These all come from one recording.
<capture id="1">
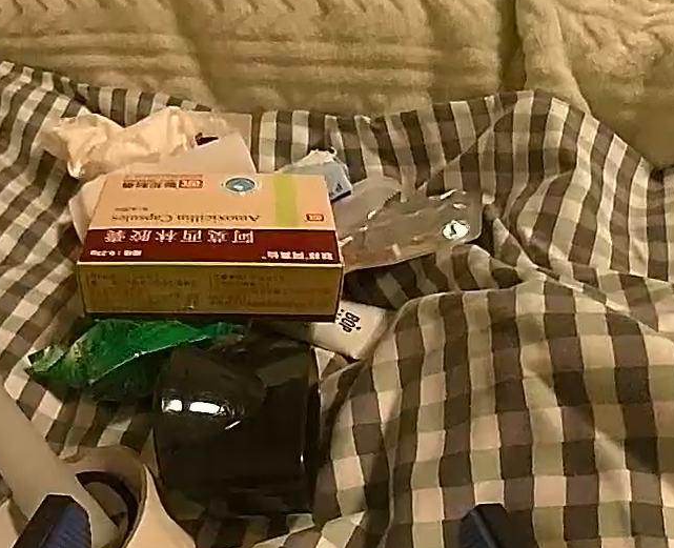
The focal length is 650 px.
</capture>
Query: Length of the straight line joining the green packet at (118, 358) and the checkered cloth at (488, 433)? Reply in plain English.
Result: 138 millimeters
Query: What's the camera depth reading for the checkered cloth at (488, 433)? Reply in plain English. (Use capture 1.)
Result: Somewhere near 181 millimeters.
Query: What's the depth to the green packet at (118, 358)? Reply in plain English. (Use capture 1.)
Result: The green packet at (118, 358) sits about 233 millimeters away.
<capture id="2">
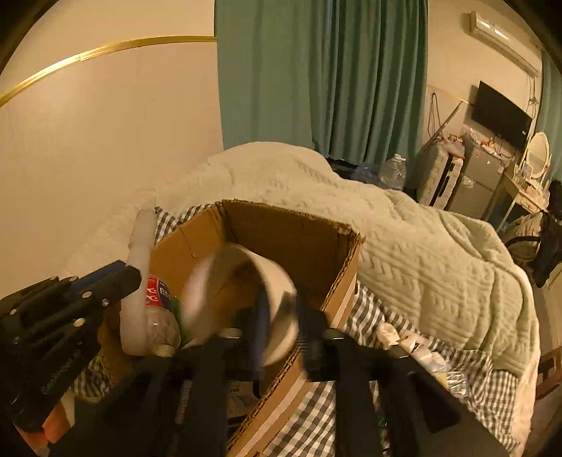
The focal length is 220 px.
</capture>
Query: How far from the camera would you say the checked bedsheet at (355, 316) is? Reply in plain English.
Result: About 330 millimeters.
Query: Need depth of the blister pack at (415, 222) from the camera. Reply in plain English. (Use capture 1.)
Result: The blister pack at (415, 222) sits about 293 millimeters away.
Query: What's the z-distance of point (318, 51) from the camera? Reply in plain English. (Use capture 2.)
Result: Roughly 1192 millimeters from the viewpoint.
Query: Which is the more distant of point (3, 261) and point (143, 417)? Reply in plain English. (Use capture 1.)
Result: Point (3, 261) is further.
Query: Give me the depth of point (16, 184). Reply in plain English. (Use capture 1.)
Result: 337 millimeters.
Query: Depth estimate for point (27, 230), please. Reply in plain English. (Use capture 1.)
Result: 318 millimeters, roughly.
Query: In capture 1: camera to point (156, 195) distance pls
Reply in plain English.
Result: 276 millimeters or so.
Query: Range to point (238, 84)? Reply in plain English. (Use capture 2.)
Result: 767 millimeters from the camera.
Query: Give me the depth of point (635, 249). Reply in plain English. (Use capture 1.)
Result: It's 269 millimeters away.
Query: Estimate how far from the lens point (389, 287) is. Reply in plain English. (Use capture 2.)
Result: Around 339 millimeters.
